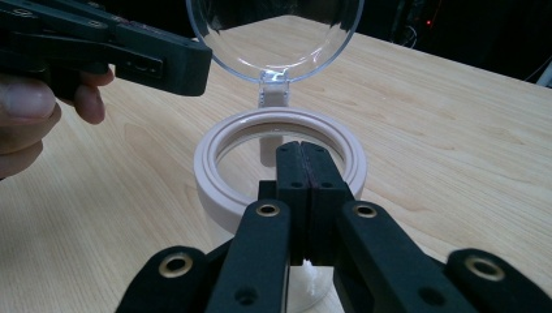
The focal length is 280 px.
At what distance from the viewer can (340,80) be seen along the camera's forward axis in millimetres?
395

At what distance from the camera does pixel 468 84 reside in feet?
1.28

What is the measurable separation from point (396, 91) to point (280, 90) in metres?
0.27

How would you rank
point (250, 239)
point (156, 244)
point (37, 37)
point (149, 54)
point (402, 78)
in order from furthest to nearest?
point (402, 78) → point (156, 244) → point (149, 54) → point (37, 37) → point (250, 239)

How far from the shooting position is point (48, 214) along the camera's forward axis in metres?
0.22

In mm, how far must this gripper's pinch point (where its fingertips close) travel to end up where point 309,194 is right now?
31

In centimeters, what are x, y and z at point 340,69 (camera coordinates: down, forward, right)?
(-12.9, 42.3, 9.7)

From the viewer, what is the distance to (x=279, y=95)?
16.2cm

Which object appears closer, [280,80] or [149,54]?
[149,54]

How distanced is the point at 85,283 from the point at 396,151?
27.2 centimetres

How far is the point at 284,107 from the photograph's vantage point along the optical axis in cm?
16.7

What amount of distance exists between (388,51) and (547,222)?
0.35m

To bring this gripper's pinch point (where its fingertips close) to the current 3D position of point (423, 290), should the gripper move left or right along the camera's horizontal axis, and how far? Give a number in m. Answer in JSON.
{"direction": "right", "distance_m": 0.017}

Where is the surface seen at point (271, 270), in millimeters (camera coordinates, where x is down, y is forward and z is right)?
(21, 53, -1)

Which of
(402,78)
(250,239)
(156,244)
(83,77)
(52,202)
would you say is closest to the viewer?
(250,239)

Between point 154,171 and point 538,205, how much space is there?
32.4 centimetres

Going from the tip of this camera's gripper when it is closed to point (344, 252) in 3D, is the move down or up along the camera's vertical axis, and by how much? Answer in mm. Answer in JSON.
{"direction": "down", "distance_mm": 18}

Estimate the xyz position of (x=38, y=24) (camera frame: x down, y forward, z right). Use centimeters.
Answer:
(-4.6, 9.8, -8.3)

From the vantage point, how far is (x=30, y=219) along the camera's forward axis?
0.21m

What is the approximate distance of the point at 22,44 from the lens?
96mm

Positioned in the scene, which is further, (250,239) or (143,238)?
(143,238)

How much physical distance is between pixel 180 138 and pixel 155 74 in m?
0.17

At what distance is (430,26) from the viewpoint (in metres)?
1.65

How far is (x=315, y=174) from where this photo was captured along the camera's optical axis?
0.09 m

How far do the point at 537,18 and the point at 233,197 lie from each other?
176.8cm

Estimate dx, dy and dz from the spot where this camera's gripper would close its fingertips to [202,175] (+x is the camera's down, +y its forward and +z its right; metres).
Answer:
(0.001, 0.006, -0.039)

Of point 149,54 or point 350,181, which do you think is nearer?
point 350,181
